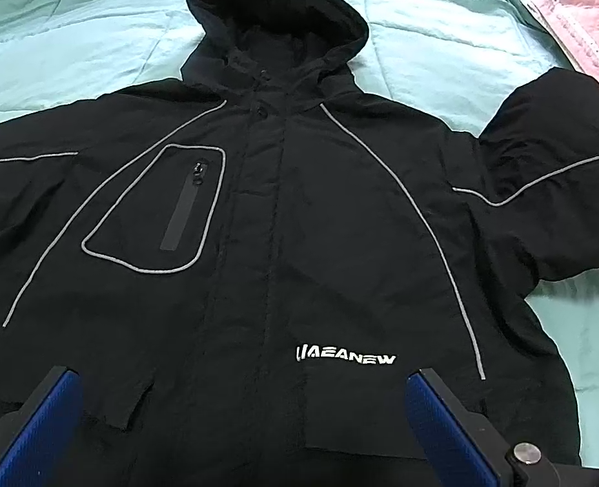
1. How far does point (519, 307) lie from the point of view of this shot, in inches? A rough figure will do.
Roughly 10 inches.
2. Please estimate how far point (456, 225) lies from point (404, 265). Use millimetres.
Approximately 66 millimetres.
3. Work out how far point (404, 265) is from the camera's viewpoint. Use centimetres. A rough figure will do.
It's roughly 30 centimetres from the lens.
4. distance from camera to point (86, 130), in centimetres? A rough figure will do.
36 centimetres from the camera.
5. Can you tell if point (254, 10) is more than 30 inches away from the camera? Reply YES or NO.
NO
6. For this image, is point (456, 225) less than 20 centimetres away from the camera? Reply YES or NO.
NO
